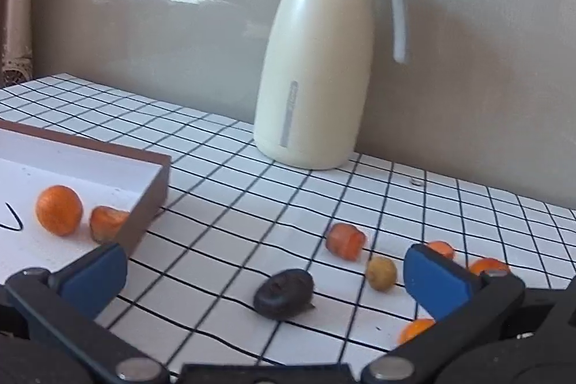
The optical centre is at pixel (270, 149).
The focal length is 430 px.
With axes x right, y forward, z up, give the vector in inches that goes from the camera to the cream jug.
(2.5, 18.8, 3.6)
quick one: x, y, z of the round orange tangerine from the camera in inches? axes x right, y forward, z up.
(-6.4, 12.1, -2.0)
